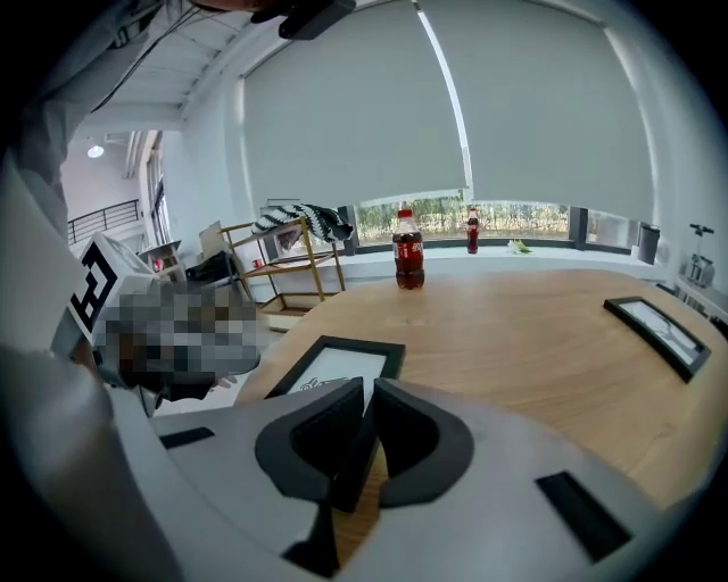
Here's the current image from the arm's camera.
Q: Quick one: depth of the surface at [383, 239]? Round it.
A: It's about 51 in away.
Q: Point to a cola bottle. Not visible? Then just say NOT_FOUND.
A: [408, 249]
